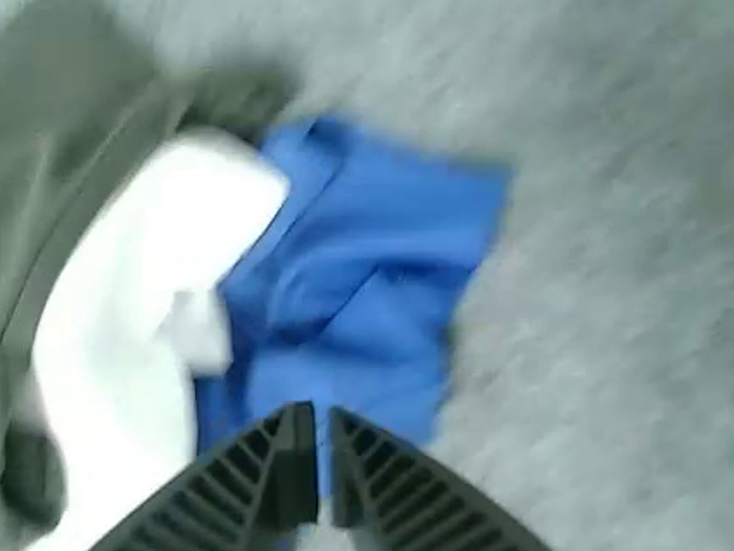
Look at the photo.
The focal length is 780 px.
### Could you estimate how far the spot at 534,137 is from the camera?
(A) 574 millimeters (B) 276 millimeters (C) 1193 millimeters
(B)

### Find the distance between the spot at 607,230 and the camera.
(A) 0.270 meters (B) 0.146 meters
(A)

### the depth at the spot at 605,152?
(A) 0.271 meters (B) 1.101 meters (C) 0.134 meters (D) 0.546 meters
(A)

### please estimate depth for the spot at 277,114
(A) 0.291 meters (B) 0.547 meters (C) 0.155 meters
(A)

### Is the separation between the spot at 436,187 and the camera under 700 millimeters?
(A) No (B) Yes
(B)

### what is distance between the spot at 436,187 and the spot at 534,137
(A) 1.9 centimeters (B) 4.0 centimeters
(B)

